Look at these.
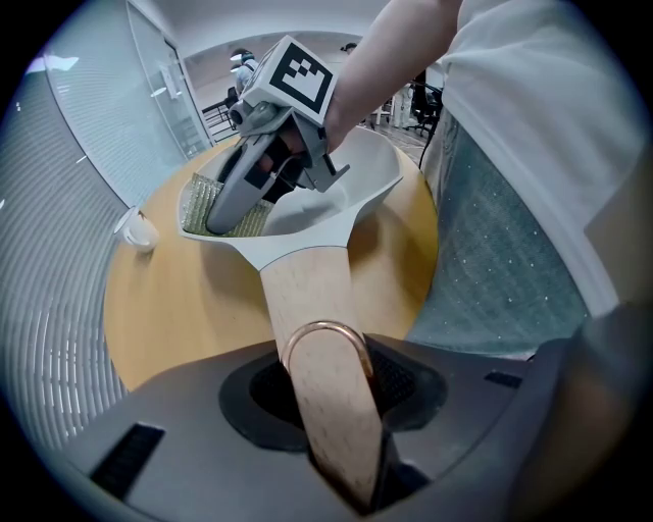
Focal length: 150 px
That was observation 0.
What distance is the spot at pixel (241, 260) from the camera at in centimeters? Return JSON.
{"answer_cm": 20.1}
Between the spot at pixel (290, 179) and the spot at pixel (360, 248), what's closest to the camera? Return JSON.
{"answer": "spot at pixel (290, 179)"}
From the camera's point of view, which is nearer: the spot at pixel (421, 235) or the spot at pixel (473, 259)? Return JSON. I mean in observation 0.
{"answer": "spot at pixel (473, 259)"}
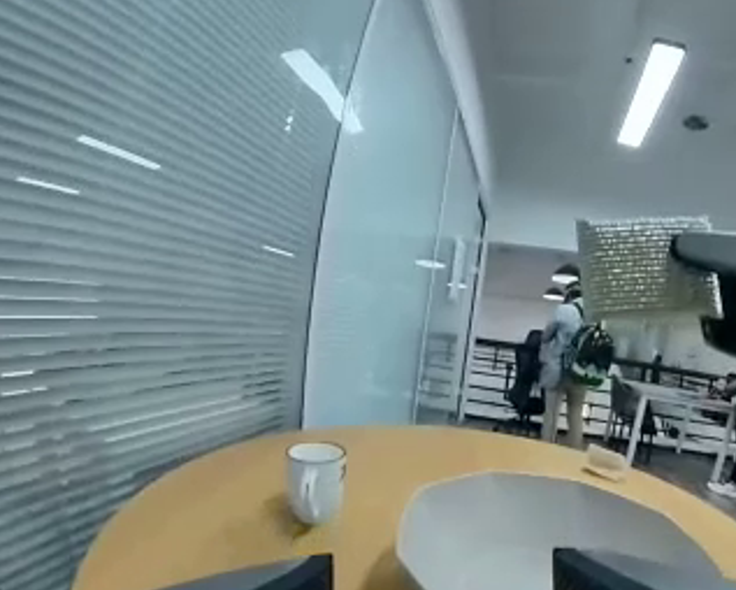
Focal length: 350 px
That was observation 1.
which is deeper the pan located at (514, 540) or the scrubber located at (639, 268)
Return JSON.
{"answer": "pan"}
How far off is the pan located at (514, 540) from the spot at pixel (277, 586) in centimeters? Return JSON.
{"answer_cm": 37.3}
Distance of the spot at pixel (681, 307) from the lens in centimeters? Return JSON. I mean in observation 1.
{"answer_cm": 21.1}
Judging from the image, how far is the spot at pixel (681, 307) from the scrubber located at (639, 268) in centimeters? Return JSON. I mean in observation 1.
{"answer_cm": 4.8}
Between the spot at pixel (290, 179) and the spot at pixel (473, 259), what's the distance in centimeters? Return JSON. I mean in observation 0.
{"answer_cm": 21.3}
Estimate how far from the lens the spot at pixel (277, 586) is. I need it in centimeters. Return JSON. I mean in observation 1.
{"answer_cm": 5.9}
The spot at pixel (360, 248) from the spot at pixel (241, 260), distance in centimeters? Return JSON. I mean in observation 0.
{"answer_cm": 16.8}
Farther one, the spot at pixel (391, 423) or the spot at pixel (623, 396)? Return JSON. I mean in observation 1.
{"answer": "spot at pixel (623, 396)"}
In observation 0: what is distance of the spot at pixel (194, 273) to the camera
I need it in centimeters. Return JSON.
{"answer_cm": 19.7}
